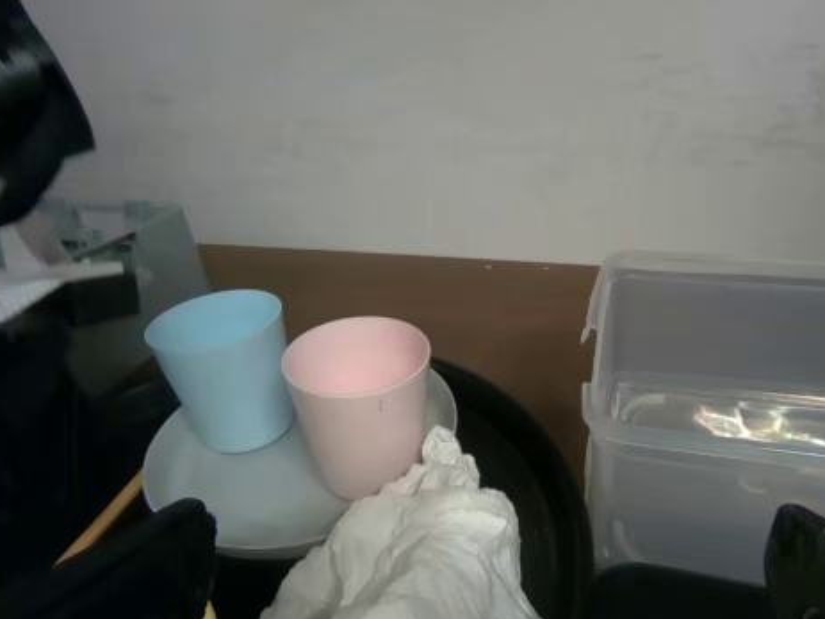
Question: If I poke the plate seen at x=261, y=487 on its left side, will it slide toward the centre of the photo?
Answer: yes

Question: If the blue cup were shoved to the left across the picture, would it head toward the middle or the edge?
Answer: the edge

